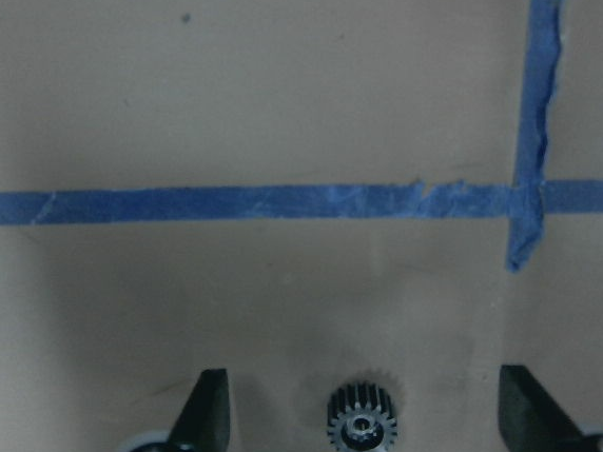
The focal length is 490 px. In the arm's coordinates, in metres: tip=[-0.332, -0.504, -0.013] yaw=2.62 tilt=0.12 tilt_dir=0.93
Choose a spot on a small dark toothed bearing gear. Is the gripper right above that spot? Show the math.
Small dark toothed bearing gear: at (361, 414)
Where the gripper would land: (361, 381)
Error right in the image ≈ 0.000 m
Error up in the image ≈ -0.006 m
Image right, in the arm's axes = (cos(yaw), sin(yaw)) = (cos(2.62), sin(2.62)) = (-0.867, 0.498)
Image up, in the arm's axes = (-sin(yaw), cos(yaw)) = (-0.498, -0.867)
Move = error right · image right + error up · image up = 0.000 · (-0.867, 0.498) + (-0.006) · (-0.498, -0.867) = (0.003, 0.005) m
Goal = tip + move = (-0.332, -0.504) + (0.003, 0.005) = (-0.329, -0.499) m
Distance to move = √(0.003² + 0.005²) = 0.006 m
Lined up (within 0.02 m)? 0.006 < 0.02, so yes
